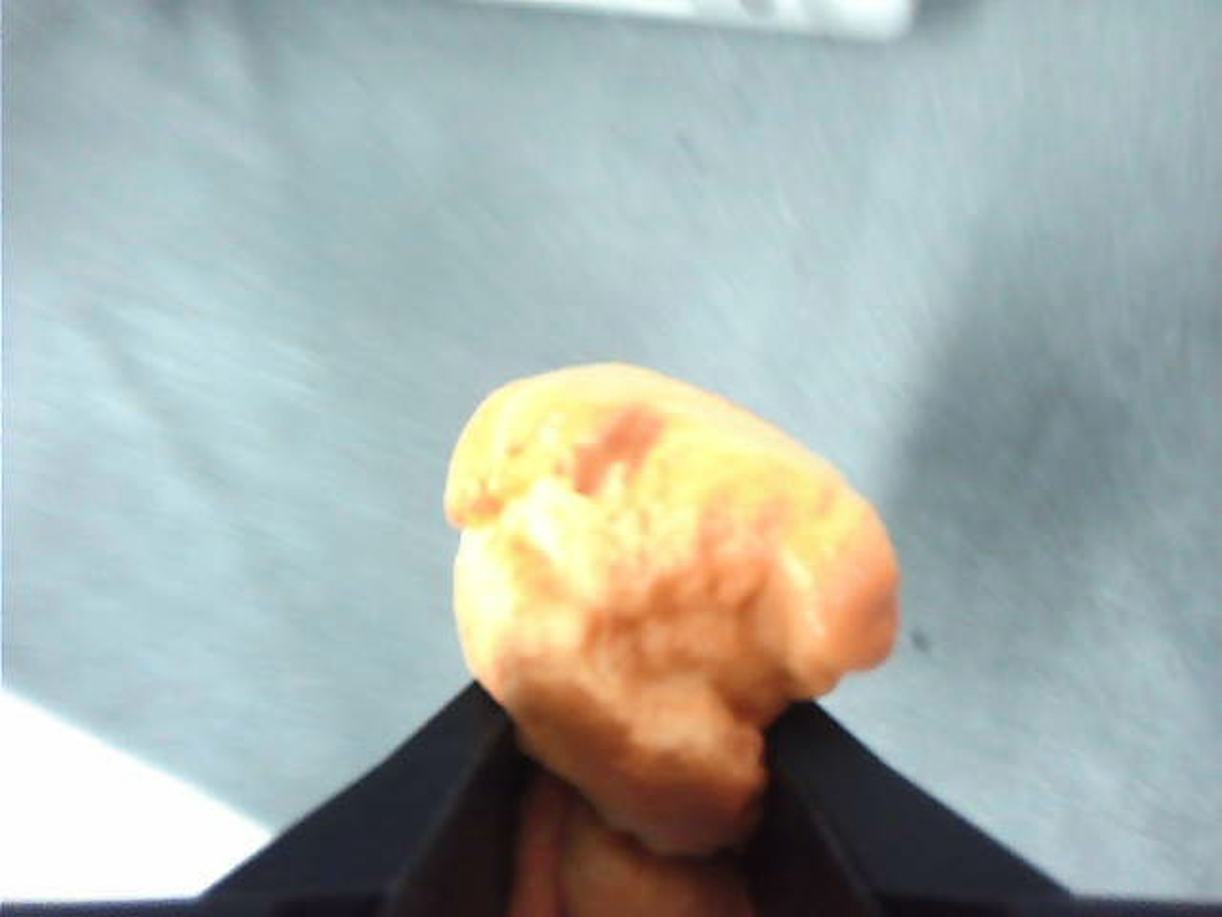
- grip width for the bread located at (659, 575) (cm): 5
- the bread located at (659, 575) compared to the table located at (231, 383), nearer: bread
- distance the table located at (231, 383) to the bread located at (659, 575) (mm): 292
